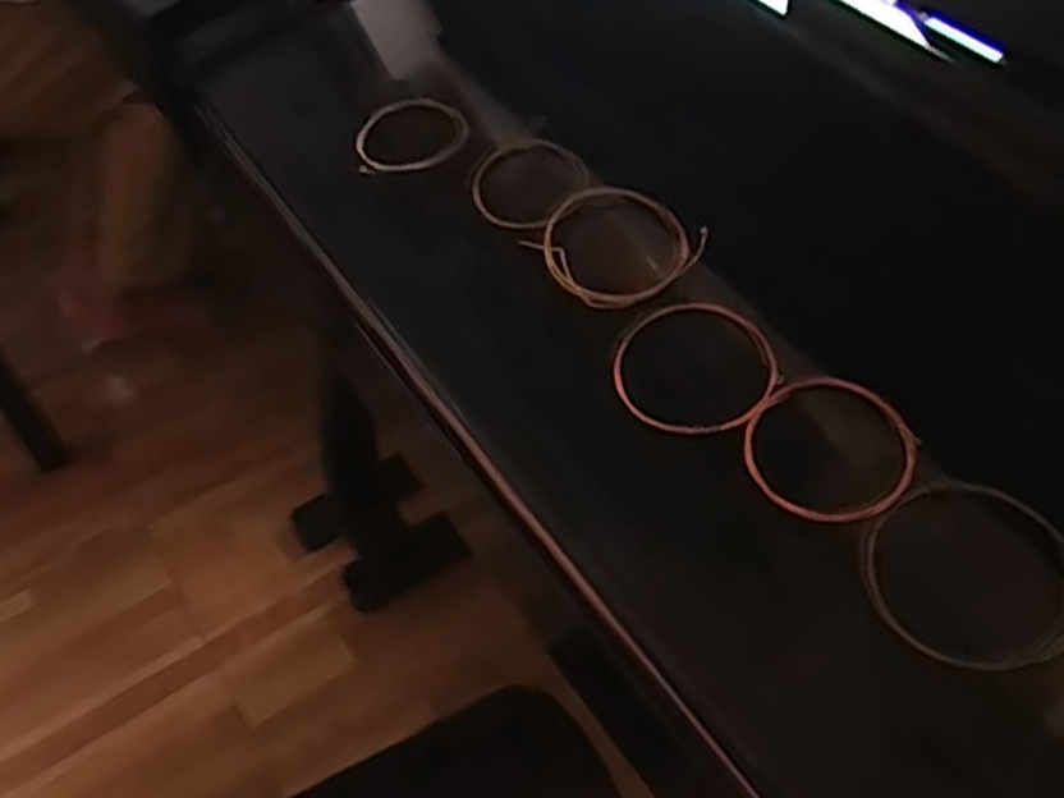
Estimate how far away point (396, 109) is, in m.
0.552
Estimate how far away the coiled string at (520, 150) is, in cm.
52.3
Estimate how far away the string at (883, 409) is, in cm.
39.4
